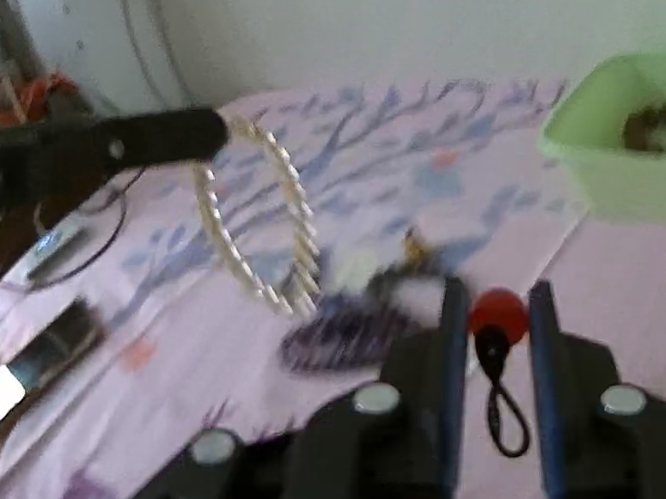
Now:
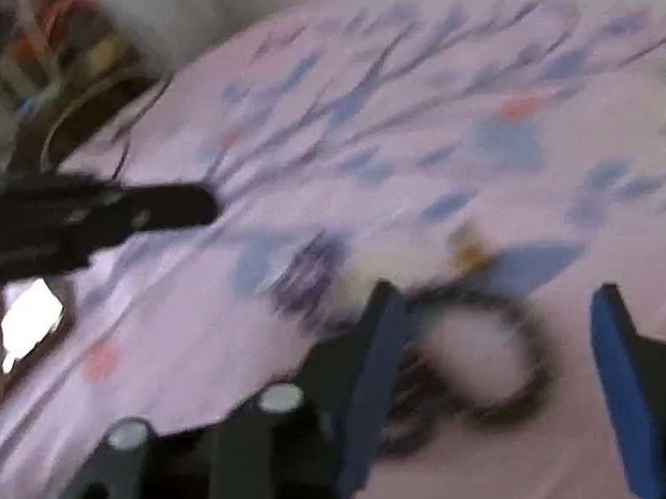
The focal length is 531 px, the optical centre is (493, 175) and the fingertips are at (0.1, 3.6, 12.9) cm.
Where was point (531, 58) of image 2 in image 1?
[453, 124]
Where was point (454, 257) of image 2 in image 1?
[405, 250]
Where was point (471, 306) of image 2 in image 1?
[418, 277]
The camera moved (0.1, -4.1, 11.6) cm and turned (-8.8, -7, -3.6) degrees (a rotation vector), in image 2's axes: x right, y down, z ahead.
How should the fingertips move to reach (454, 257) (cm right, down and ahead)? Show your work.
Match in image 1: (405, 250)
Lens distortion: small
Corrected for the turn = (405, 250) rotated by (8.8, 7, 3.6) degrees = (469, 164)
Disparity in y = 164 - 257 = -93 px
Pixels from centre = 164 - 175 = -11 px
Depth = (focal length * move down - pixels from centre * move ahead) / disparity = (531 * (-4.1) - (-11) * 11.6) / (-93) = (-2177.1 - (-127.6)) / (-93) = -2049.5 / (-93) = 22.0 cm
Right of the camera = (x - centre x) * depth / focal length = (454 - 493) * 22.0 / 531 = -1.6 cm
Down from the camera = (y - centre y) * depth / focal length = (257 - 175) * 22.0 / 531 = 3.4 cm
Offset = (right, down, depth) - fingertips = (-1.6, 3.4, 22.0) - (0.1, 3.6, 12.9) = (-1.7, -0.2, 9.1) cm
If I closed now, would that point be between the fingertips? no
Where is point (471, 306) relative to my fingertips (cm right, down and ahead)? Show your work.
Match in image 1: (418, 277)
Lens distortion: small
Corrected for the turn = (418, 277) rotated by (8.8, 7, 3.6) degrees = (481, 191)
Disparity in y = 191 - 306 = -115 px
Pixels from centre = 191 - 175 = 16 px
Depth = (focal length * move down - pixels from centre * move ahead) / disparity = (531 * (-4.1) - 16 * 11.6) / (-115) = (-2177.1 - 185.6) / (-115) = -2362.7 / (-115) = 20.5 cm
Right of the camera = (x - centre x) * depth / focal length = (471 - 493) * 20.5 / 531 = -0.8 cm
Down from the camera = (y - centre y) * depth / focal length = (306 - 175) * 20.5 / 531 = 5.1 cm
Offset = (right, down, depth) - fingertips = (-0.8, 5.1, 20.5) - (0.1, 3.6, 12.9) = (-0.9, 1.5, 7.6) cm
If I closed now, would that point be between the fingertips? no
